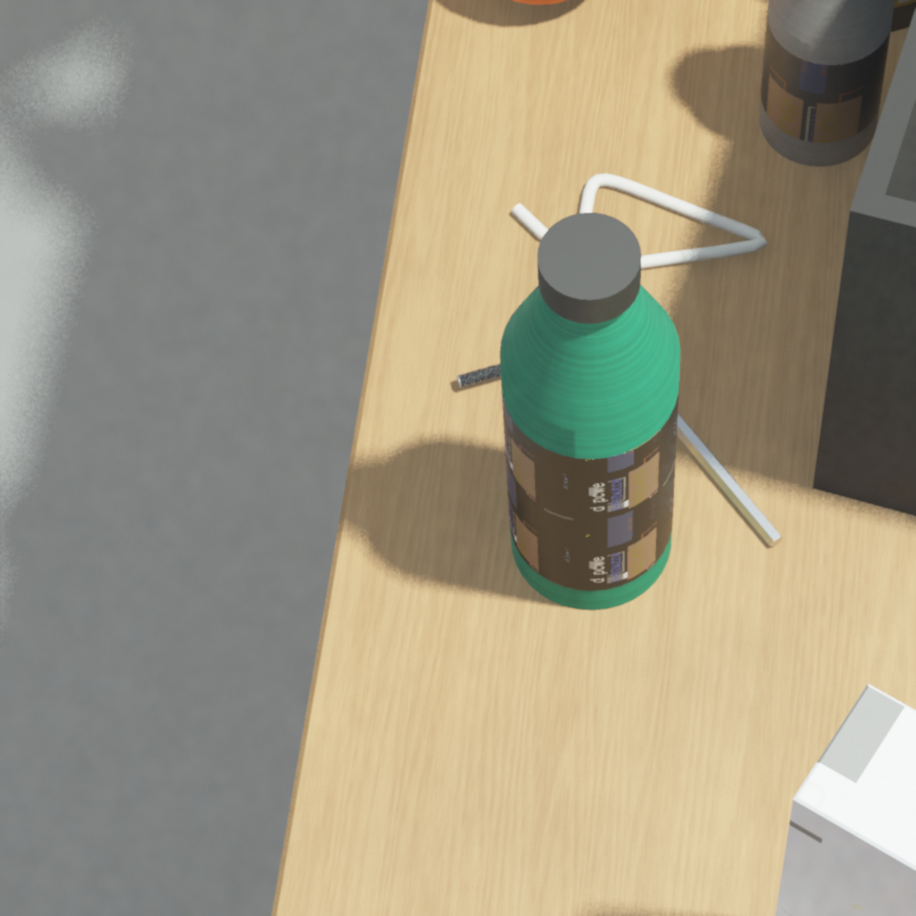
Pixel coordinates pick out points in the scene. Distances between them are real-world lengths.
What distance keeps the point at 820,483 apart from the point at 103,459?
38.44 inches

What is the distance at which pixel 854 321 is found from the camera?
0.89 m

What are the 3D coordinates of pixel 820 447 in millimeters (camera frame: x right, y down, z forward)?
(121, -4, 964)

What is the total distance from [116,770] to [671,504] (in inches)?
35.54

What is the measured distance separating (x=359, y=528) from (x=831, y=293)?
7.47 inches

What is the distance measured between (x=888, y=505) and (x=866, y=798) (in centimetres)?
25.8

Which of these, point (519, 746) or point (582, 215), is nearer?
point (582, 215)

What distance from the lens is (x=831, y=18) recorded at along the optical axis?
0.98 meters

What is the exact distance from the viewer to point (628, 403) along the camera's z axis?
2.821ft

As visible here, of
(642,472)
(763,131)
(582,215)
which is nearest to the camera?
(582,215)

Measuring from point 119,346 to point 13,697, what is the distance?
0.858 feet

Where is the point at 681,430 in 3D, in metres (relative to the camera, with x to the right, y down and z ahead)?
(0.077, -0.009, 0.997)

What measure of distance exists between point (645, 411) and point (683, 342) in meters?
0.16

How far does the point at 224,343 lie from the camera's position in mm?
1933

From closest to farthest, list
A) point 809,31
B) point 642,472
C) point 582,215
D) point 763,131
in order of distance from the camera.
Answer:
point 582,215, point 642,472, point 809,31, point 763,131

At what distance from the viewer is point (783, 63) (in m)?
1.01

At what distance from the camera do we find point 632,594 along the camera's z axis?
96.8 cm

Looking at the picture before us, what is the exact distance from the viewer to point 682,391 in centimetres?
101.0

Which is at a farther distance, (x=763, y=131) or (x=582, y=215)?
(x=763, y=131)

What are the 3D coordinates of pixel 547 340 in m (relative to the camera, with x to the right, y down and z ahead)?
(0.026, -0.035, 0.849)

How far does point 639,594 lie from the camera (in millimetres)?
971

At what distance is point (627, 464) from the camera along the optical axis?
34.89 inches

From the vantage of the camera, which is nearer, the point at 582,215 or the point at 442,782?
the point at 582,215
